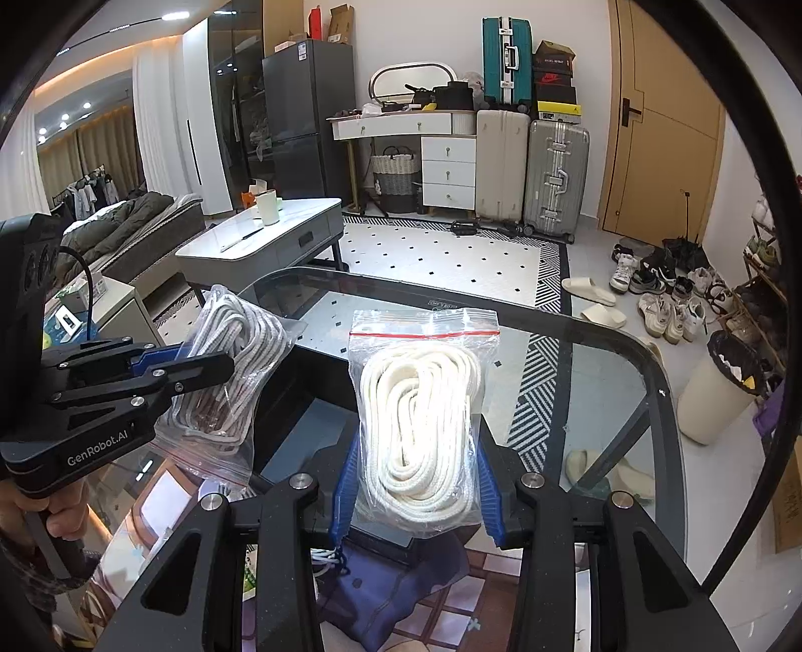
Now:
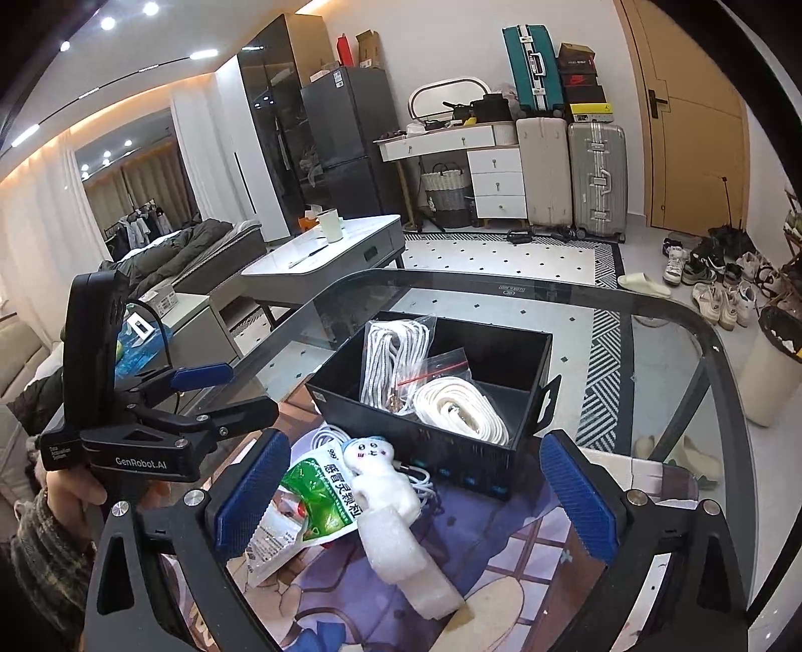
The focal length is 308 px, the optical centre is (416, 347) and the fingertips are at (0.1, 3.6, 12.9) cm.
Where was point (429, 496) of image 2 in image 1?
[334, 564]
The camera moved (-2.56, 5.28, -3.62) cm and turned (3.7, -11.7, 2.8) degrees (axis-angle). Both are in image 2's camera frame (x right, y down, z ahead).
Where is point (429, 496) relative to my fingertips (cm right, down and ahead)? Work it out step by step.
Same point in image 1: (334, 564)
Lens distortion: too large to triangulate
Depth: about 20.0 cm
Right of the camera: about 0.9 cm
Down from the camera: about 10.5 cm
From the fingertips = (right, down, depth) - fingertips = (0.9, 10.5, 20.0) - (0.1, 3.6, 12.9) = (0.8, 6.9, 7.1) cm
Would closing now pinch that exact spot? no
